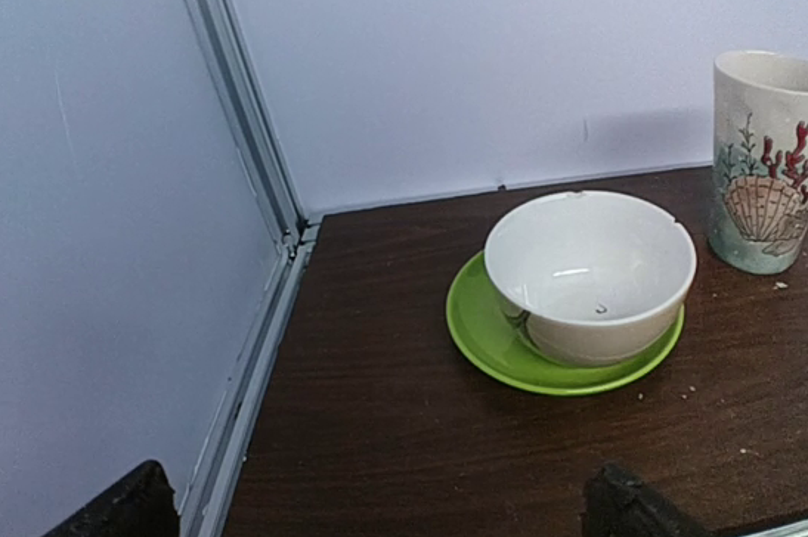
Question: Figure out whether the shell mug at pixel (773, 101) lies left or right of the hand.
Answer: Right.

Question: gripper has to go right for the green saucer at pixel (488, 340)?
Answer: Yes.

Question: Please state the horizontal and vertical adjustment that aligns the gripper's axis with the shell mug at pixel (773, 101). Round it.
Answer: Right: 22 centimetres, up: 7 centimetres.

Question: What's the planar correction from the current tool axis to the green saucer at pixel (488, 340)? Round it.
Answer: Right: 7 centimetres, down: 9 centimetres.

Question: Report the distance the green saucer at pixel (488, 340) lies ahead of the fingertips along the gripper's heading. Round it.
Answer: 18 centimetres.

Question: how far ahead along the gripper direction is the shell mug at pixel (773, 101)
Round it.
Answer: 17 centimetres.

